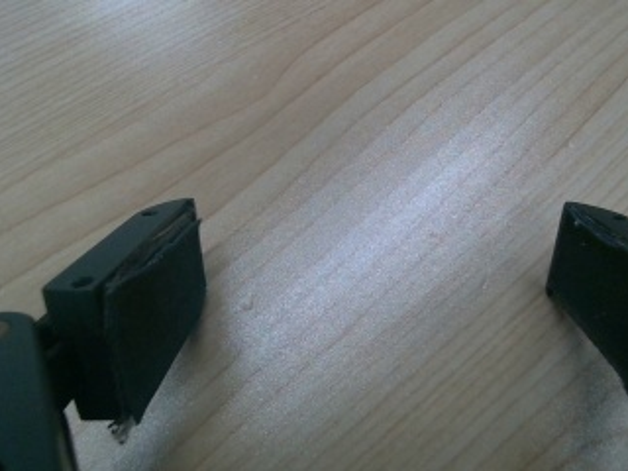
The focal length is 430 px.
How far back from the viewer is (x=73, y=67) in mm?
135

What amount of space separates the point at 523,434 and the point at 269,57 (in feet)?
0.405

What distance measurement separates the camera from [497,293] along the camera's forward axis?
10.1 cm

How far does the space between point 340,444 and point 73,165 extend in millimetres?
100

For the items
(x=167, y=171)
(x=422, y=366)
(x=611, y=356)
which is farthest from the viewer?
(x=167, y=171)

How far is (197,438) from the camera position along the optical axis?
0.301 ft

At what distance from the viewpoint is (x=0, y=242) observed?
112 millimetres

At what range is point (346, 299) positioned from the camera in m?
0.102

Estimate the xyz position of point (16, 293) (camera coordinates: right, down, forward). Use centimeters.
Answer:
(-7.0, 1.4, 10.6)

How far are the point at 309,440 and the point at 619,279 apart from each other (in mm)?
68

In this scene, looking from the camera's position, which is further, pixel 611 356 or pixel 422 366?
pixel 422 366

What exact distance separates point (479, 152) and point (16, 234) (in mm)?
124

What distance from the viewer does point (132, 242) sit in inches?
2.92

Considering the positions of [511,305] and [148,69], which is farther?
[148,69]

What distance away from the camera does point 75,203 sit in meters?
0.116

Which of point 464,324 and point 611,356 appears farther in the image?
point 464,324

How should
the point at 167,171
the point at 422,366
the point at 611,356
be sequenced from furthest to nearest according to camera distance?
1. the point at 167,171
2. the point at 422,366
3. the point at 611,356

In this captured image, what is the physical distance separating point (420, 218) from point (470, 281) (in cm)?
2.0

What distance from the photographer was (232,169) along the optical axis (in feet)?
0.387

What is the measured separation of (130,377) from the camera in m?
0.069

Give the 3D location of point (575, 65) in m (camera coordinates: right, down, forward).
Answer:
(0.084, -0.054, 0.129)

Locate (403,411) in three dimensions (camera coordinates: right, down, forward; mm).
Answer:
(20, 38, 91)

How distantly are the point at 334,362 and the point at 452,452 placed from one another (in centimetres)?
3.1
